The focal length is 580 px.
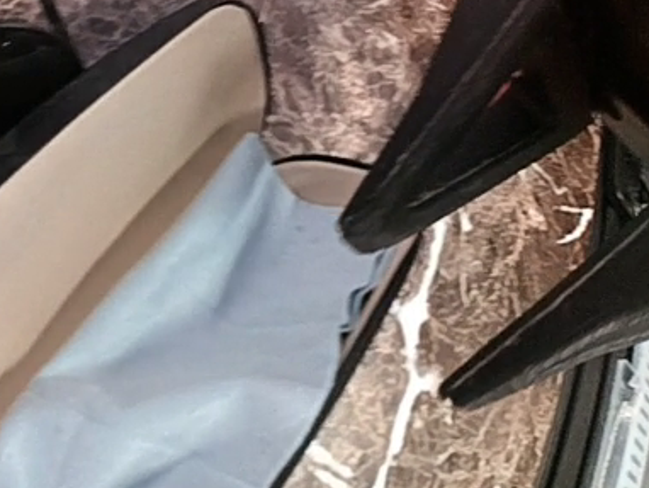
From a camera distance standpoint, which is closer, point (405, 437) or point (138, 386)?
point (138, 386)

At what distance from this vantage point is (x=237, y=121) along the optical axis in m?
0.170

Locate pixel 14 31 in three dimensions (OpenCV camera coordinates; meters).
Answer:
(-0.062, -0.044, 0.102)

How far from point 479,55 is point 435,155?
23 mm

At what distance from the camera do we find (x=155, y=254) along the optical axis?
0.148 meters

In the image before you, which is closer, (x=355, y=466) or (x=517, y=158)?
(x=517, y=158)

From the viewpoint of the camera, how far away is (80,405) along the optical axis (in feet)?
0.389

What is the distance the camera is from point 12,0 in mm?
152

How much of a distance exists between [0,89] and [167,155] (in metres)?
0.048

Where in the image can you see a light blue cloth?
[187, 393]

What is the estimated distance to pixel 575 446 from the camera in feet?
0.932

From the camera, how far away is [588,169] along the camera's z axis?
35.5cm

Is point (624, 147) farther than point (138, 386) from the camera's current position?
Yes

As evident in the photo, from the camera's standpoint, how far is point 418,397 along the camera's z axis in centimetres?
21.8

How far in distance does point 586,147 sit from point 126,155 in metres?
0.323

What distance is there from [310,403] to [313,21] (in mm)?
163

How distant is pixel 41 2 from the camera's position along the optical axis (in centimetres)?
15.8

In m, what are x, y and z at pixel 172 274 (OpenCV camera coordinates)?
(-0.039, 0.008, 0.147)
